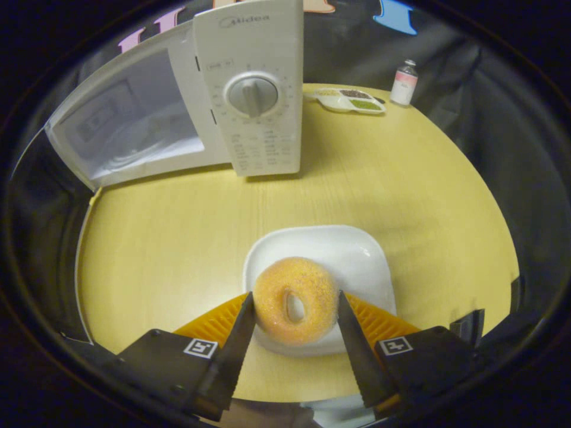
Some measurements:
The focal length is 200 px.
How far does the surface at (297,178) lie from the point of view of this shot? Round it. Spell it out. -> ten inches
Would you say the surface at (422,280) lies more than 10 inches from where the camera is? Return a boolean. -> false
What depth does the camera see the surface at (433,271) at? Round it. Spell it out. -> six inches
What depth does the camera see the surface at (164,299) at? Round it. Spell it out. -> seven inches
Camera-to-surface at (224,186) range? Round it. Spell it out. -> ten inches
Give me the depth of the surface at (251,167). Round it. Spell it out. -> nine inches
